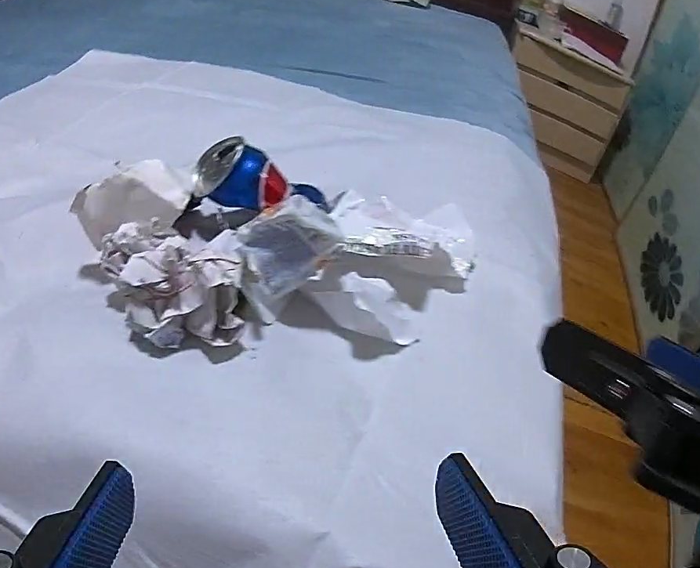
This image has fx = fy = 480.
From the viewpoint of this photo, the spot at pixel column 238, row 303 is 28cm away.
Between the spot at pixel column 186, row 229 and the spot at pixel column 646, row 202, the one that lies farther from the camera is the spot at pixel column 646, row 202.
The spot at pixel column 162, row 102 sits 59cm from the camera.
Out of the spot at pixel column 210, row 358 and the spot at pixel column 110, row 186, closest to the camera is the spot at pixel column 210, row 358.
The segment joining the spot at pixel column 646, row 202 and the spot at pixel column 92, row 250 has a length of 163cm.
